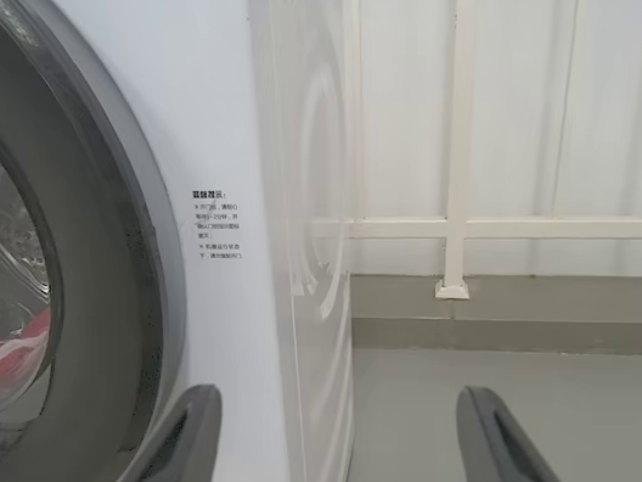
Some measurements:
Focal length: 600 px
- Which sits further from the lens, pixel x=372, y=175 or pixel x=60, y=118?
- Pixel x=372, y=175 is farther.
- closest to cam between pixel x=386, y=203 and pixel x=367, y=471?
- Pixel x=367, y=471 is in front.
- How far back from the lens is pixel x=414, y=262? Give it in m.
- 1.5 m, roughly.
